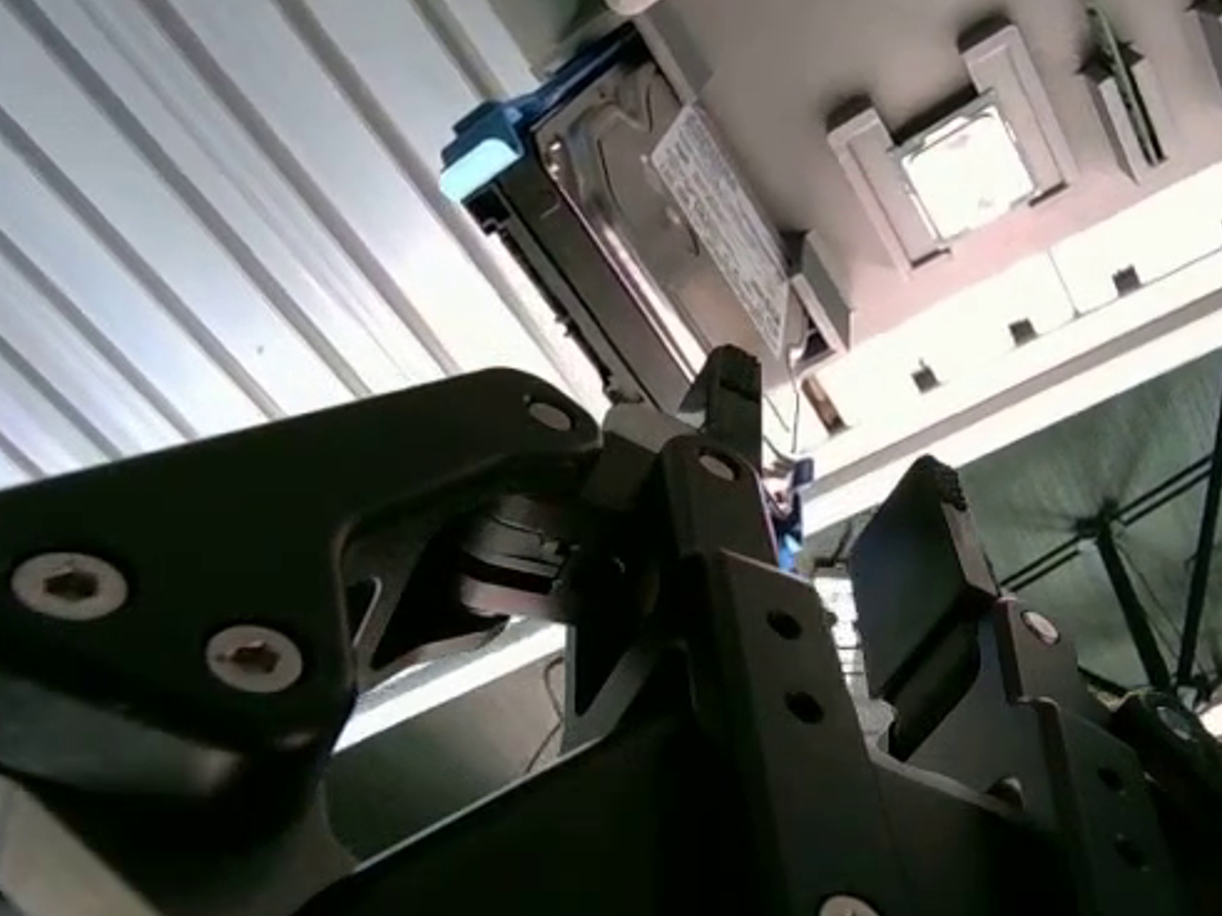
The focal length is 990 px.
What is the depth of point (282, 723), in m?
0.064
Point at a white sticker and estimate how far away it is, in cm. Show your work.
Pixel: (690, 160)
Edge pixels: (670, 128), (785, 318)
Size in the image = √((785 - 670)² + (318 - 128)²) = 222 px
Actual size ≈ 6.1 cm
Depth = focal length · actual size / size in the image = 990 · 6.1 / 222 = 27.2 cm
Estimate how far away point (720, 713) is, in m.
0.080
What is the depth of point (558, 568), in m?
0.110
